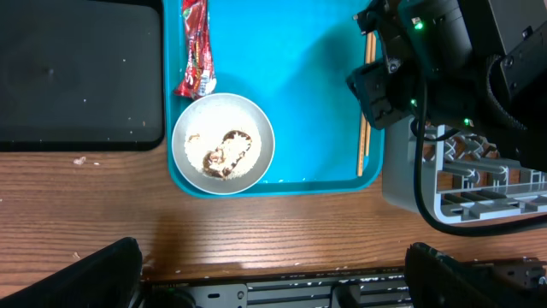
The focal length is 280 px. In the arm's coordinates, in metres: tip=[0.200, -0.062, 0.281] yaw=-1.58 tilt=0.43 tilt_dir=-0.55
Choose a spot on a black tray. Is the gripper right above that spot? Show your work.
Black tray: pixel (81, 73)
Going straight down, the gripper lands at: (225, 163)
Error right in the image ≈ -0.167 m
Error up in the image ≈ 0.106 m
Image right, in the arm's axes = (cos(yaw), sin(yaw)) = (cos(-1.58), sin(-1.58)) = (-0.009, -1.000)
Image up, in the arm's axes = (-sin(yaw), cos(yaw)) = (1.000, -0.009)
Move = error right × image right + error up × image up = -0.167 × (-0.009, -1.000) + 0.106 × (1.000, -0.009) = (0.108, 0.166) m
New position = tip + move = (0.200, -0.062) + (0.108, 0.166) = (0.308, 0.104) m
Length of the move = √(0.108² + 0.166²) = 0.198 m
Lined up (within 0.02 m)? 0.198 ≥ 0.02, so no
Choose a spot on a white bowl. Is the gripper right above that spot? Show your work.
White bowl: pixel (223, 143)
Going straight down, the gripper lands at: (225, 163)
Error right in the image ≈ -0.002 m
Error up in the image ≈ 0.025 m
Image right, in the arm's axes = (cos(yaw), sin(yaw)) = (cos(-1.58), sin(-1.58)) = (-0.009, -1.000)
Image up, in the arm's axes = (-sin(yaw), cos(yaw)) = (1.000, -0.009)
Move = error right × image right + error up × image up = -0.002 × (-0.009, -1.000) + 0.025 × (1.000, -0.009) = (0.025, 0.002) m
New position = tip + move = (0.200, -0.062) + (0.025, 0.002) = (0.225, -0.060) m
Length of the move = √(0.025² + 0.002²) = 0.025 m
Lined up (within 0.02 m)? 0.025 ≥ 0.02, so no
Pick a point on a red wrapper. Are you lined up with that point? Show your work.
Red wrapper: pixel (196, 47)
Going straight down, the gripper lands at: (225, 163)
Error right in the image ≈ -0.033 m
Error up in the image ≈ 0.135 m
Image right, in the arm's axes = (cos(yaw), sin(yaw)) = (cos(-1.58), sin(-1.58)) = (-0.009, -1.000)
Image up, in the arm's axes = (-sin(yaw), cos(yaw)) = (1.000, -0.009)
Move = error right × image right + error up × image up = -0.033 × (-0.009, -1.000) + 0.135 × (1.000, -0.009) = (0.135, 0.032) m
New position = tip + move = (0.200, -0.062) + (0.135, 0.032) = (0.335, -0.030) m
Length of the move = √(0.135² + 0.032²) = 0.139 m
Lined up (within 0.02 m)? 0.139 ≥ 0.02, so no
